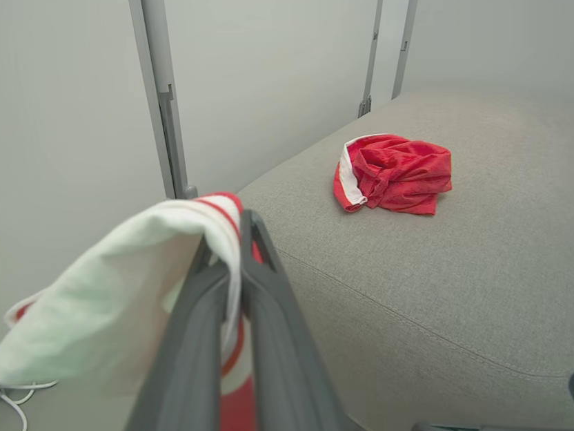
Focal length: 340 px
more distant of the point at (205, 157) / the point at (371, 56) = point at (371, 56)
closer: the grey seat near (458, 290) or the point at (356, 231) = grey seat near (458, 290)
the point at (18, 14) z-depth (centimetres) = 42.1
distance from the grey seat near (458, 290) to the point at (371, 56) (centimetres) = 132.4
